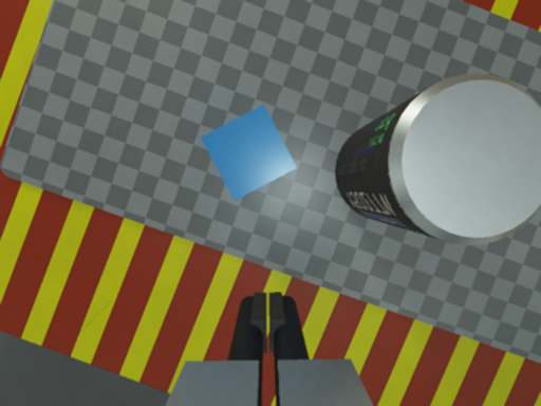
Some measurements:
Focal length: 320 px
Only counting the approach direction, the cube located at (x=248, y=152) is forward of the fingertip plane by 4.9cm.
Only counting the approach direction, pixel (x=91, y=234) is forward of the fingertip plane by 9.3cm.
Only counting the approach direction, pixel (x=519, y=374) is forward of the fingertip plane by 9.6cm.
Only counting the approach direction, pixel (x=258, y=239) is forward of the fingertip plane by 9.2cm.
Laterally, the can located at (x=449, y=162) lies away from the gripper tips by 7.6cm to the right.
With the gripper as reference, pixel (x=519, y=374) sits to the right.
